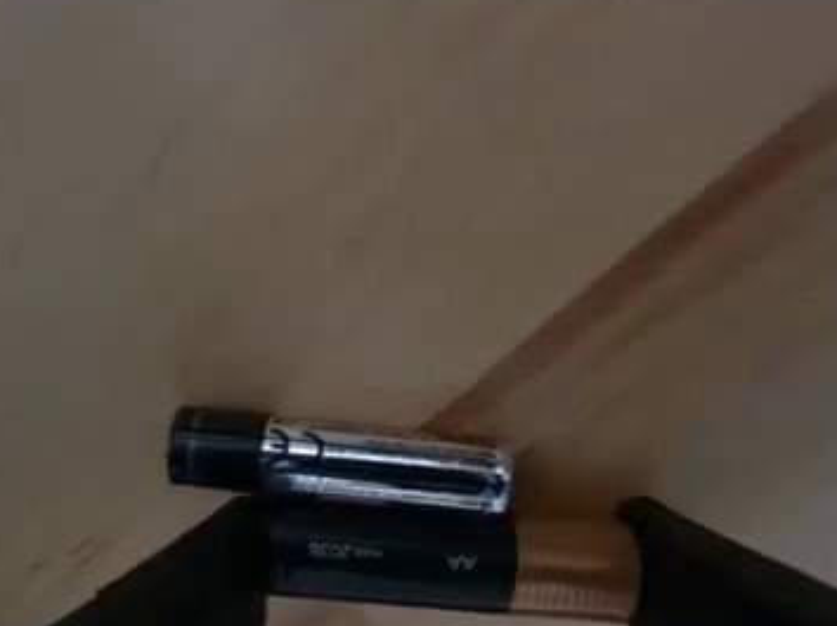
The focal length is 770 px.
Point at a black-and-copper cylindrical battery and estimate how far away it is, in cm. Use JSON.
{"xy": [450, 565], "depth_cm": 9.6}
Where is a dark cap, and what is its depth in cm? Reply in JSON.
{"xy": [218, 447], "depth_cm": 9.6}
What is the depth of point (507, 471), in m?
0.097
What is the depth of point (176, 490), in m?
0.109
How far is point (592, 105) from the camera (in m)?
0.081
